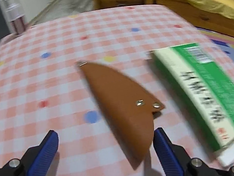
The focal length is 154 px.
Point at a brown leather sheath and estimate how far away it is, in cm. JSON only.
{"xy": [123, 110], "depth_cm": 13.8}
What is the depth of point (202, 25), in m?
1.071
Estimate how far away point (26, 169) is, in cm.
6.9
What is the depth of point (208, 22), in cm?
103.3
